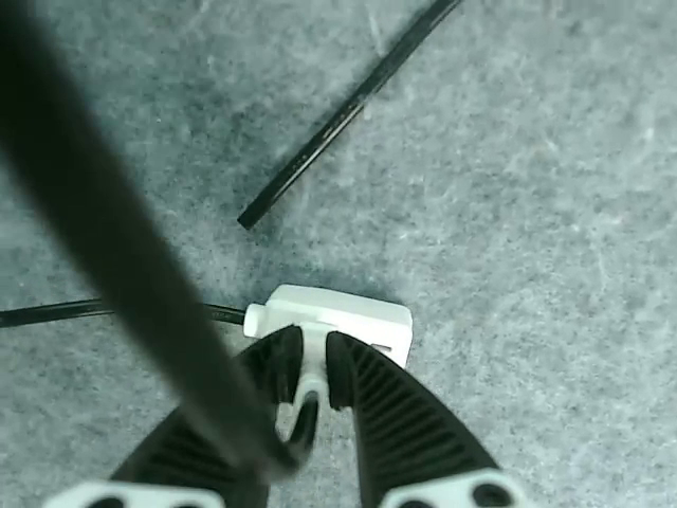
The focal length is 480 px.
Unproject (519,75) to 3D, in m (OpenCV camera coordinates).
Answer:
(0.050, -0.053, 0.142)

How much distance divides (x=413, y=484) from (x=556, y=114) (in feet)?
0.378

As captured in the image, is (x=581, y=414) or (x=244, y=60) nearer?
(x=244, y=60)

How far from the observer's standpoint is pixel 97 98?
0.144 meters

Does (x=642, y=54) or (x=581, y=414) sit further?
(x=581, y=414)

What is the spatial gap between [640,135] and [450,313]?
0.080 m

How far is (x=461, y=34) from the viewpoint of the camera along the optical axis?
0.455 ft

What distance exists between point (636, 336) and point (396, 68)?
0.122 m

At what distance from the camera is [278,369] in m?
0.110

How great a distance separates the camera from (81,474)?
0.186m

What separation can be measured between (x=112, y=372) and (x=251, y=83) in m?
0.113

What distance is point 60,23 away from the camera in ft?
0.453

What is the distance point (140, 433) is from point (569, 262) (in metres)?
0.166

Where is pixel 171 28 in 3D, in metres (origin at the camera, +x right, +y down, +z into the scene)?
(-0.052, -0.066, 0.139)

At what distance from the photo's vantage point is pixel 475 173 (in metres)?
0.150

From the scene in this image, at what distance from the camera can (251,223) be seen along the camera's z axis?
5.96 inches

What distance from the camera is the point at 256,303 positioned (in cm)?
16.3

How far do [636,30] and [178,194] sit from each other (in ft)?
0.477

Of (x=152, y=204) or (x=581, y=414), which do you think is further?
(x=581, y=414)

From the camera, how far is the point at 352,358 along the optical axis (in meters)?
0.118

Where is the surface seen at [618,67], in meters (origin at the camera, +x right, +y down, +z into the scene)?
(0.079, -0.055, 0.141)
